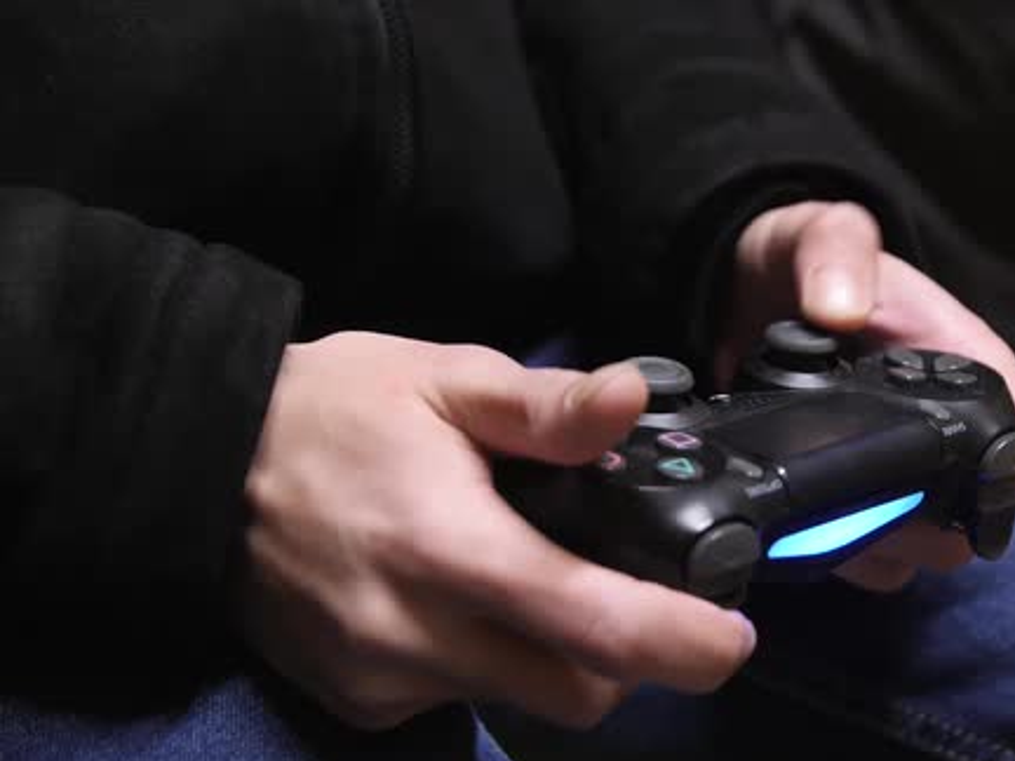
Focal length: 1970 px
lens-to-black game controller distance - 467 mm.
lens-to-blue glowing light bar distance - 485 mm.
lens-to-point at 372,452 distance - 449 mm.
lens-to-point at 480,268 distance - 620 mm.
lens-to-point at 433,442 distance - 449 mm.
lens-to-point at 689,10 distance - 724 mm.
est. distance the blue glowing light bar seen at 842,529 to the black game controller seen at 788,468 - 28 mm.
